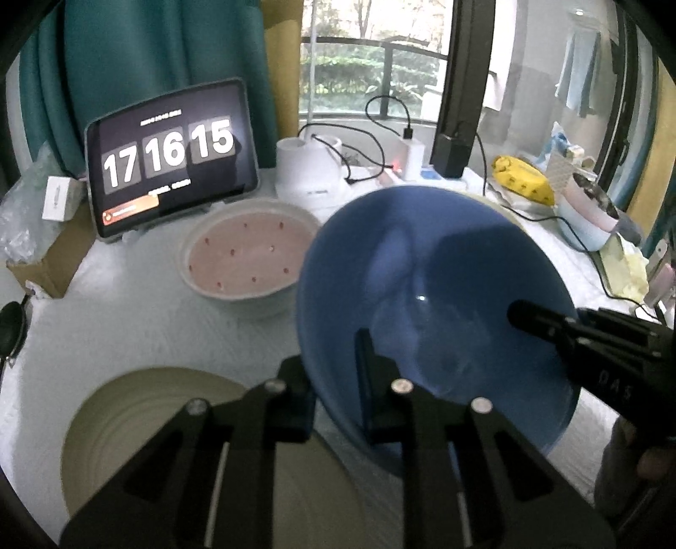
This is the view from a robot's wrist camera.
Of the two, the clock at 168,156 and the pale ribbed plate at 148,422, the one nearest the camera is the pale ribbed plate.
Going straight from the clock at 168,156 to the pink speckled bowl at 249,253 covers 18.8 cm.
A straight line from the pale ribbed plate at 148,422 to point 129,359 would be 6.6 cm long.
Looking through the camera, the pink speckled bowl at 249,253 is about 24.5 cm away.
